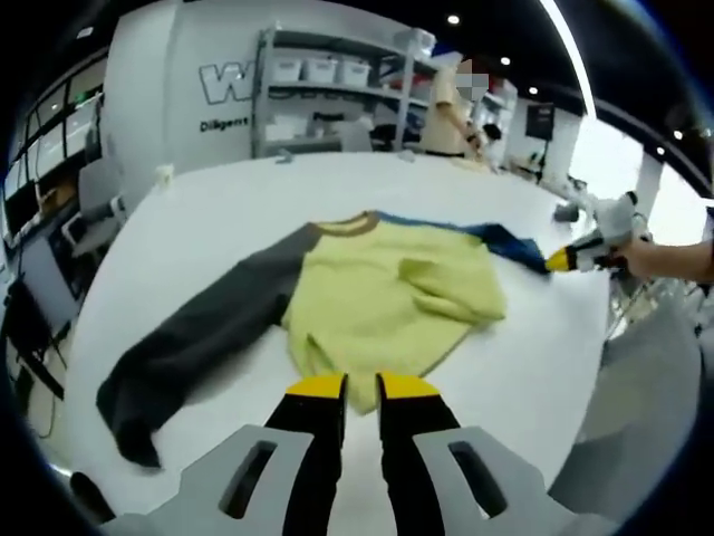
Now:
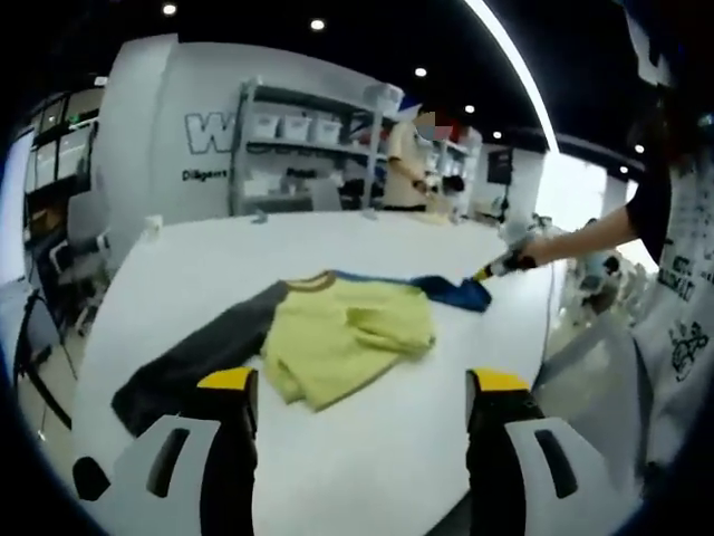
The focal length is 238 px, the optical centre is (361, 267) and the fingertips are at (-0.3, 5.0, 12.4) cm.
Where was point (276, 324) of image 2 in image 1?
[303, 281]
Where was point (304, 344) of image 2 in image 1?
[341, 309]
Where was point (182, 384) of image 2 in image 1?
[177, 371]
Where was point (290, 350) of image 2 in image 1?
[323, 318]
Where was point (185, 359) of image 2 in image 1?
[184, 335]
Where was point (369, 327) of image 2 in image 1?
[426, 285]
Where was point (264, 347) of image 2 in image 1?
[288, 315]
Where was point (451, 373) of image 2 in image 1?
[535, 352]
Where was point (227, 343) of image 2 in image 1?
[237, 310]
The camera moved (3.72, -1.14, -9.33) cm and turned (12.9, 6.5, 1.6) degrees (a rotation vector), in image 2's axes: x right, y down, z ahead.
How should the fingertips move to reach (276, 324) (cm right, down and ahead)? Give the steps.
Match in image 1: (303, 281)
Lens distortion: too large to triangulate
Depth by eye ≈ 35.0 cm
Right of the camera ≈ -13.5 cm
Down from the camera ≈ 9.0 cm
Offset = (right, down, depth) − fingertips = (-13.5, 9.0, 35.0) − (-0.3, 5.0, 12.4) = (-13.2, 4.0, 22.6) cm
If I closed now, would that point be between the fingertips? no
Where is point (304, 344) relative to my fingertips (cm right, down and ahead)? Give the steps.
Match in image 1: (341, 309)
Lens distortion: too large to triangulate
Depth by eye ≈ 32.2 cm
Right of the camera ≈ -8.3 cm
Down from the camera ≈ 11.1 cm
Offset = (right, down, depth) − fingertips = (-8.3, 11.1, 32.2) − (-0.3, 5.0, 12.4) = (-8.0, 6.1, 19.8) cm
If I closed now, would that point be between the fingertips? no
